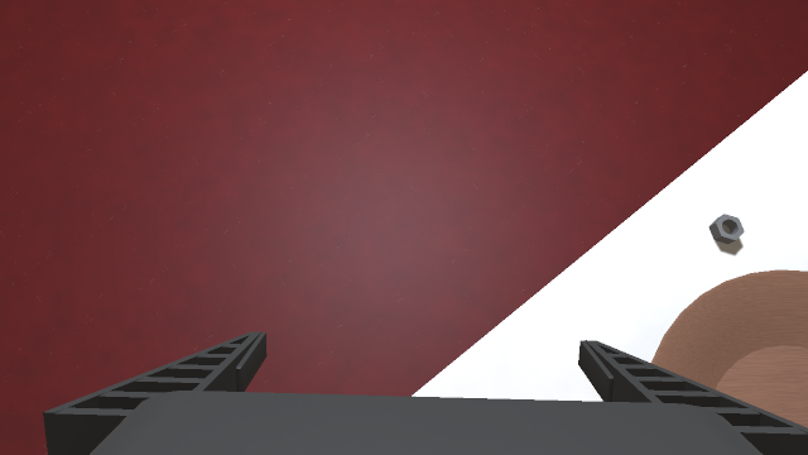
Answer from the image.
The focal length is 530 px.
the spot at column 807, row 153 alignment move from the tool axis (cm; positive means left and up) = (-33, +5)
the nut at column 730, row 224 z distance from camera (cm) = 42
L/R of the nut at column 730, row 224 w.r.t. gripper = right
depth reading for the spot at column 807, row 153 (cm) = 44
the spot at column 652, row 271 along-axis offset from the fingertips (cm) = 23
